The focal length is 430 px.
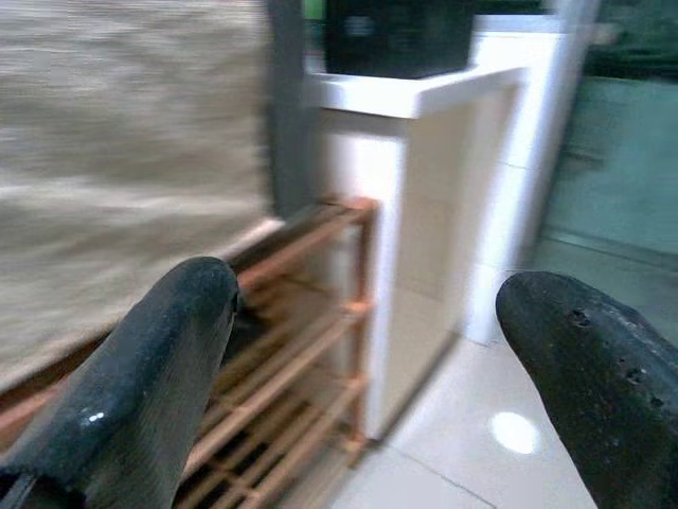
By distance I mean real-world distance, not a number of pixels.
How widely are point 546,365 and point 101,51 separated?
311 millimetres

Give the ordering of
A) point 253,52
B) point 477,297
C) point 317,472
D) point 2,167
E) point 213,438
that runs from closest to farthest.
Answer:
1. point 2,167
2. point 253,52
3. point 213,438
4. point 317,472
5. point 477,297

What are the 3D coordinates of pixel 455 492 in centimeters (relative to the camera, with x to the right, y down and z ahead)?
(22.7, 48.9, 83.5)

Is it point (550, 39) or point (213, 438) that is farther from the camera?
point (550, 39)

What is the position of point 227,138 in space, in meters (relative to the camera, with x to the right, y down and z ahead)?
(-0.100, -0.095, 0.379)

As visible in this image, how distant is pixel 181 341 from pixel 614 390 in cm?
6.8

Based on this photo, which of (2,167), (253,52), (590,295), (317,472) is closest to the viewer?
(590,295)

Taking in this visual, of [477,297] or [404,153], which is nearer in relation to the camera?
[404,153]

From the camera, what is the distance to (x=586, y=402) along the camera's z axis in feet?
0.236

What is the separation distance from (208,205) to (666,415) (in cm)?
36.8

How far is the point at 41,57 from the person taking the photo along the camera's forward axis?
25.2 cm

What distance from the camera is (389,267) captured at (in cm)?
67.1

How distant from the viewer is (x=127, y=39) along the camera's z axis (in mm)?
285

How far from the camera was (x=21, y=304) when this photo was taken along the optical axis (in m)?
0.282

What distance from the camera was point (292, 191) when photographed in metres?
0.485

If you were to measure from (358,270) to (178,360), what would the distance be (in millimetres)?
599

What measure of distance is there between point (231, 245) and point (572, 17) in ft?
2.563

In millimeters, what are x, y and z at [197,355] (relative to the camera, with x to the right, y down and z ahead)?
(-26, 20, 78)

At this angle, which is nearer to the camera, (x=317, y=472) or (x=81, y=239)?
(x=81, y=239)

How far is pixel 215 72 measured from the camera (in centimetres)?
34.7

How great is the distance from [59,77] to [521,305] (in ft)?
0.969

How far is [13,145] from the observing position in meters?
0.255

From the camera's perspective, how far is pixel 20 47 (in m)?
0.244
